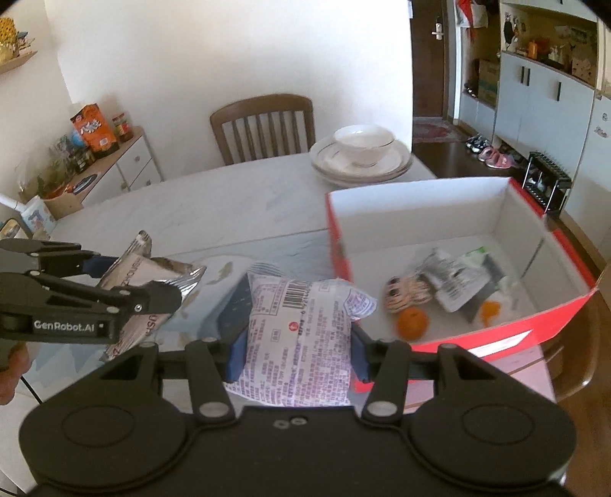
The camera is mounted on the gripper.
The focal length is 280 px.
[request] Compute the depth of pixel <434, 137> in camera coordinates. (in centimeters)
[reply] 218 cm
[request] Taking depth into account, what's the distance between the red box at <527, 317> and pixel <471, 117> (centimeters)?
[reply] 280 cm
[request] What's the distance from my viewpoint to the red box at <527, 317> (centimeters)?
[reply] 17 cm
